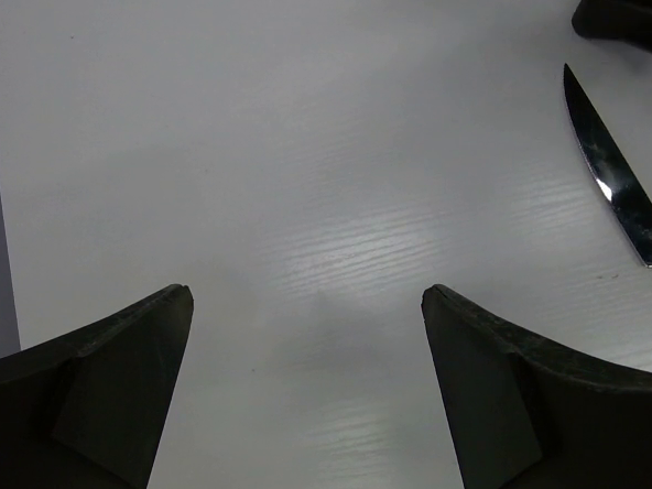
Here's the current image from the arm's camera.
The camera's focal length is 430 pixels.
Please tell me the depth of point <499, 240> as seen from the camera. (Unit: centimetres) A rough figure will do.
The camera is 23 centimetres from point <499, 240>.
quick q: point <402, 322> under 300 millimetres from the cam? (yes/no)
yes
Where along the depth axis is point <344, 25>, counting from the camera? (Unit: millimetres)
Maybe 258 millimetres.
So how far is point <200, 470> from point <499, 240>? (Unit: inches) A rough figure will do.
Best guess: 9 inches.
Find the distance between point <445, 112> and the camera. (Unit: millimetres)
Close to 240 millimetres.
